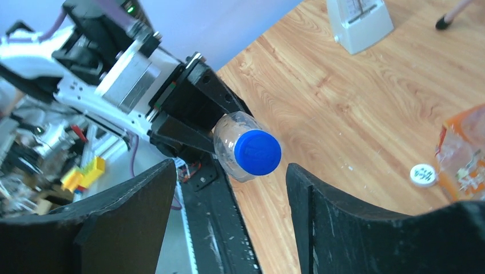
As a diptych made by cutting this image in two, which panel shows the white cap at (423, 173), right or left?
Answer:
right
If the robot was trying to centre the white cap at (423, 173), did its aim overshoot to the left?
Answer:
yes
